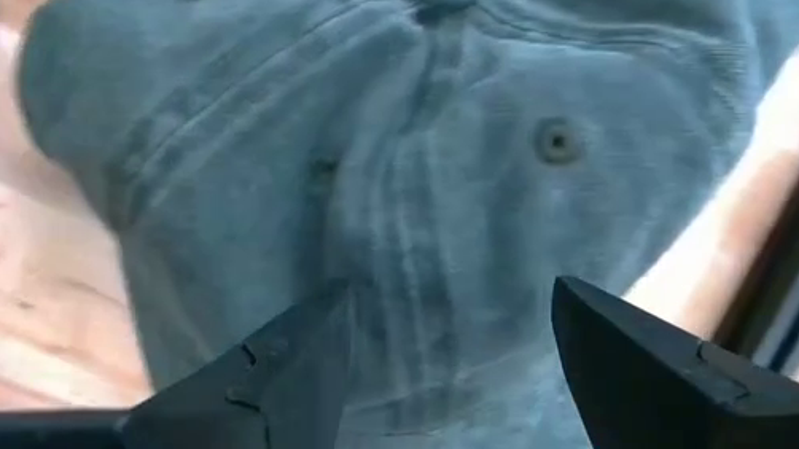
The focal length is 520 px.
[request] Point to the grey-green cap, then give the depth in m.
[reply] 419,128, 0.125 metres
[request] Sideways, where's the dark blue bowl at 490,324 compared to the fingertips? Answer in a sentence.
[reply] I can't find the dark blue bowl in this picture.
